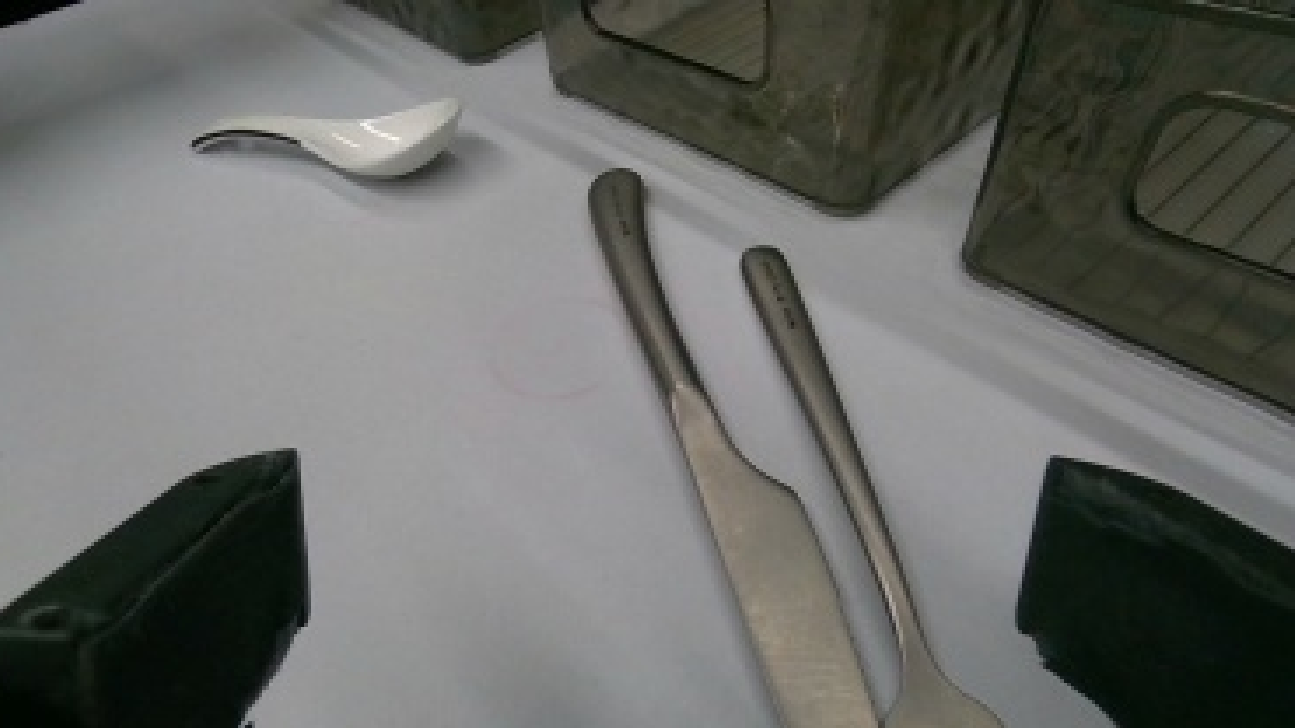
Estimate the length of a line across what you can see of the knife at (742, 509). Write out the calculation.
Real size ≈ 2.0 cm
Endpoints: (709, 522), (794, 490)
Apparent size = √((794 - 709)² + (522 - 490)²) = 91 px
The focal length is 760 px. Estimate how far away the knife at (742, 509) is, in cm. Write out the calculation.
Depth = focal length · real size / apparent size = 760 · 2.0 / 91 = 16.7 cm
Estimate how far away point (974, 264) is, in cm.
20.4
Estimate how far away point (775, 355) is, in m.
0.197
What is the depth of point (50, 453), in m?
0.213
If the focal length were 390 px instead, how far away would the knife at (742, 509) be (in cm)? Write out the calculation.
Depth = focal length · real size / apparent size = 390 · 2.0 / 91 = 8.6 cm
